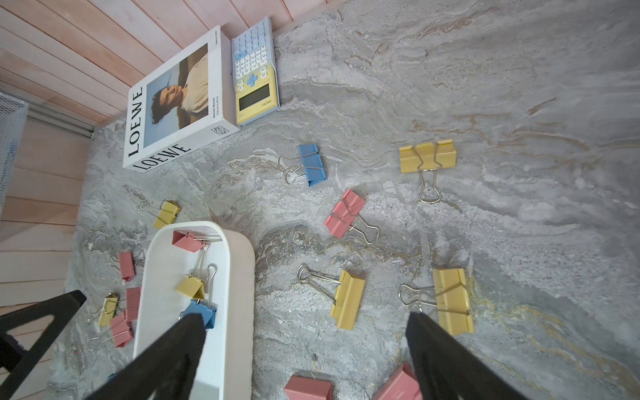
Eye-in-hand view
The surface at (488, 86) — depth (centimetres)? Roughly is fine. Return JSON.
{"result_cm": 23}
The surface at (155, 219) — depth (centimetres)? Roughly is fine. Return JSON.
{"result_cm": 41}
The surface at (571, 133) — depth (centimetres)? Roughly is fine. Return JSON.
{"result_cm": 20}
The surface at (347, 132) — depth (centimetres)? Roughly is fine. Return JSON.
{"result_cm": 29}
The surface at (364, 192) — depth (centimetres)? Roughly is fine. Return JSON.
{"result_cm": 27}
